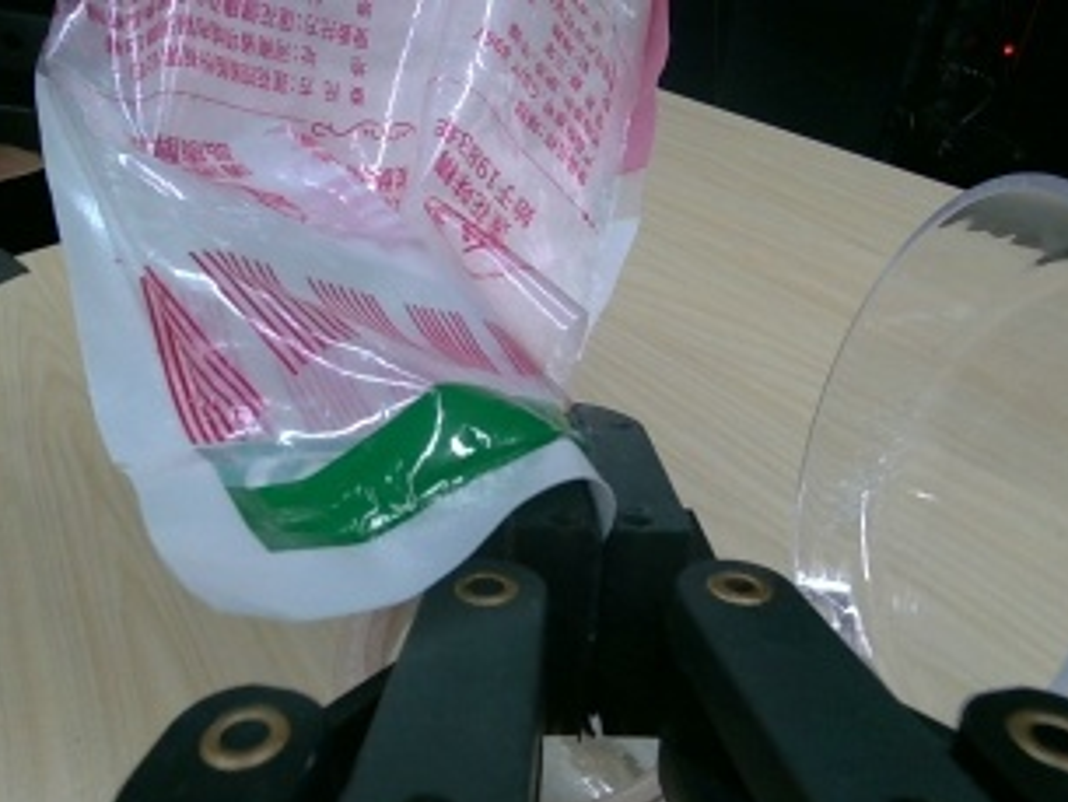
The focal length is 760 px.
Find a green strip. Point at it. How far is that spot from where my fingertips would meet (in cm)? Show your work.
Where the fingertips would meet: at (559, 463), depth ≈ 11.2 cm
Green strip: at (467, 429), depth ≈ 8.5 cm
Ahead = object depth - fingertip depth = 8.5 - 11.2 = -2.7 cm
Right of the fingertips ≈ -1.2 cm
Down from the fingertips ≈ -0.5 cm
Straight-line distance = √(ahead² + right² + down²) = √((-2.7)² + (-1.2)² + (-0.5)²) = 3.0 cm
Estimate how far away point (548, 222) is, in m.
0.132
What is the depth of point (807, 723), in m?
0.055
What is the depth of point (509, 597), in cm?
7.2
